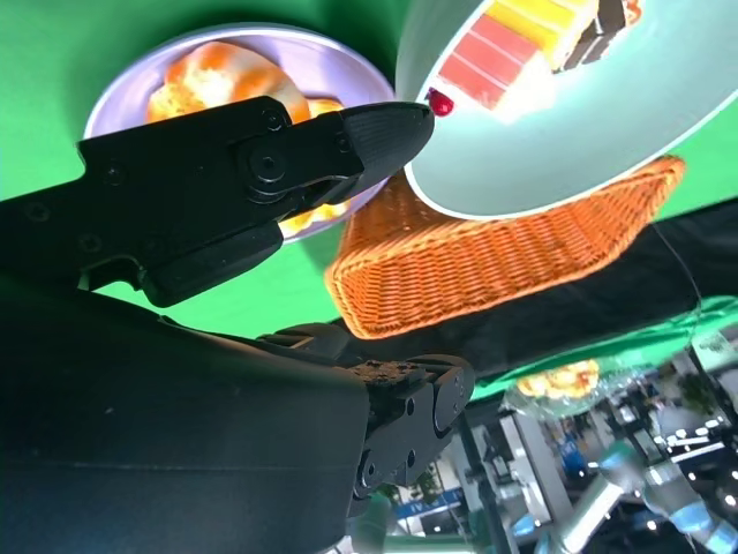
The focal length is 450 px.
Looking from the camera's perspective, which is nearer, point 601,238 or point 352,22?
point 352,22

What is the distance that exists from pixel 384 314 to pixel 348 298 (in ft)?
0.184

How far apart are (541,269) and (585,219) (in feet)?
0.221

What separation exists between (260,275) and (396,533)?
3.279ft

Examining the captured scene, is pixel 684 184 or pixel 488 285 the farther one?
pixel 684 184

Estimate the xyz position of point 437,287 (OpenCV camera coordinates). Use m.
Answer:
(0.063, 0.012, 0.454)

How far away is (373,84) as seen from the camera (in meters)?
0.282

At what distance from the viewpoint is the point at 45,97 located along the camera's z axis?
0.753 feet

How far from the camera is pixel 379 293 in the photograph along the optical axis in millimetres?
448

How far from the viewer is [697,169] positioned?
23.35 inches

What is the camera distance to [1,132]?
0.237 meters

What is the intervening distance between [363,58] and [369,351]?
0.682 m

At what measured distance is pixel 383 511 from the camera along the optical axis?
3.860ft

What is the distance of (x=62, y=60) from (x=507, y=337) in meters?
0.840

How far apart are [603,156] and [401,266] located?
8.38 inches

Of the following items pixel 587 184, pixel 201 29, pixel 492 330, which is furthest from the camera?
pixel 492 330

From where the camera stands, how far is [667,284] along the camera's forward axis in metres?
0.948

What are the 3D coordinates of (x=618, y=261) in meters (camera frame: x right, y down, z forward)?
(0.533, -0.032, 0.975)

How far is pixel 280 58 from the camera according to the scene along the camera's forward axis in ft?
0.835

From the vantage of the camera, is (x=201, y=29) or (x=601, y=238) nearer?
(x=201, y=29)

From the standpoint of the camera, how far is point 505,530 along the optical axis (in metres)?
0.739

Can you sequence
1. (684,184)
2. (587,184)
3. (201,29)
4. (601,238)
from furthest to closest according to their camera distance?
(684,184) > (601,238) > (587,184) > (201,29)

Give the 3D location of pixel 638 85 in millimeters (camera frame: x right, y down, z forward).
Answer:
(180, -130, 303)
